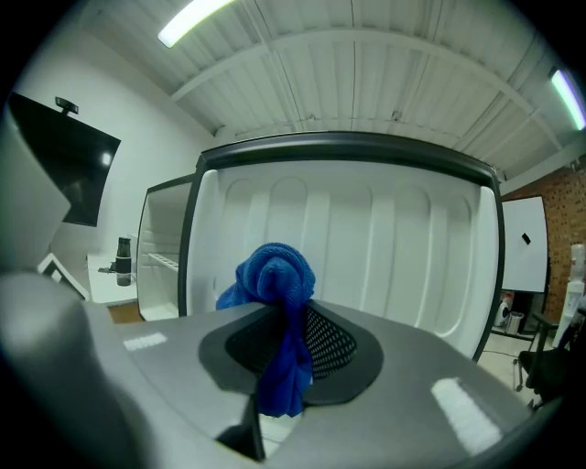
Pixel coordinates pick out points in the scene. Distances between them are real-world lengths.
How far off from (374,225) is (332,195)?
47 mm

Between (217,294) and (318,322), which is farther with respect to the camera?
(217,294)

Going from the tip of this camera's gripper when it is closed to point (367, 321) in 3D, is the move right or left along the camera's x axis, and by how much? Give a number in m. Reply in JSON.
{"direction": "right", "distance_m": 0.048}

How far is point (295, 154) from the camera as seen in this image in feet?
0.428

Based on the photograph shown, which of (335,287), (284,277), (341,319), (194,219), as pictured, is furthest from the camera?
(194,219)

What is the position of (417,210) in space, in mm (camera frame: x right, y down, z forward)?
(114, -20, 103)

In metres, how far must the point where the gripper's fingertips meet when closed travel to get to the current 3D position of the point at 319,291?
0.030

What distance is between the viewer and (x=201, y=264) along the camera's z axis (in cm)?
13.9

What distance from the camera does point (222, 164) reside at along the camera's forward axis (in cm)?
15.2

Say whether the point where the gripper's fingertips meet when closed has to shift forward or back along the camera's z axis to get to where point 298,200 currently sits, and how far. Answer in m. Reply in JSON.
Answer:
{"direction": "forward", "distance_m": 0.024}

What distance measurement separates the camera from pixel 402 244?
0.104m

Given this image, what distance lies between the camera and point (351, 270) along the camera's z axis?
113mm

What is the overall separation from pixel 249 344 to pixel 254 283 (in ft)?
0.146

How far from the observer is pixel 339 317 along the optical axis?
0.237 feet

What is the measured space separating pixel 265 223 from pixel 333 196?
71 millimetres

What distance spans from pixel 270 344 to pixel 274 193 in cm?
13.1

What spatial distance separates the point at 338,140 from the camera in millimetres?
115

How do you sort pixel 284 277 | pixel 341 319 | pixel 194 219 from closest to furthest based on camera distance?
pixel 341 319, pixel 284 277, pixel 194 219

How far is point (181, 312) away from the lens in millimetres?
138

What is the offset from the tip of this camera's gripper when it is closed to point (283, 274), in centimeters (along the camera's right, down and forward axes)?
(-0.1, -2.3, -1.2)

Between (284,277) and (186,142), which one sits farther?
(186,142)

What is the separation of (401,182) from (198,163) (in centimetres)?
24.9

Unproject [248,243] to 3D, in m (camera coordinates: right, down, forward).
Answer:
(-0.048, 0.012, 0.138)

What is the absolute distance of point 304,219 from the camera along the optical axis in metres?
0.128

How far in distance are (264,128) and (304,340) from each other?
2.703 meters

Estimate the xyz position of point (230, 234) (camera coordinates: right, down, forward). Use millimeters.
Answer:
(-71, 4, 145)

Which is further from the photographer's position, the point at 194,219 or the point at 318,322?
the point at 194,219
